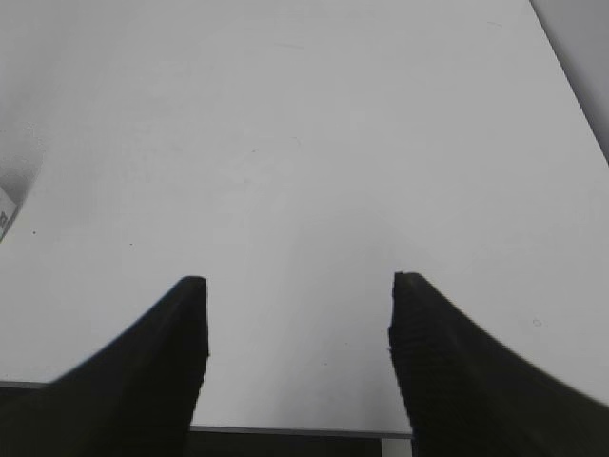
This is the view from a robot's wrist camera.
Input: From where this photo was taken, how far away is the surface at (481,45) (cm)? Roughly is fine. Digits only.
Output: 57
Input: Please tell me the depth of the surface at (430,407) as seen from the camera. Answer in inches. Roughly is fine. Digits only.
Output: 4
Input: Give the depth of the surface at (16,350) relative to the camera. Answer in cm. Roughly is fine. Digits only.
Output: 33
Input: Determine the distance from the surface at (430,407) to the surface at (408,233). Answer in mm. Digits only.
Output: 317
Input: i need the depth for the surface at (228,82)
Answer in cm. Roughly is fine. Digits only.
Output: 52
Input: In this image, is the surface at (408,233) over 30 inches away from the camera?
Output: nope
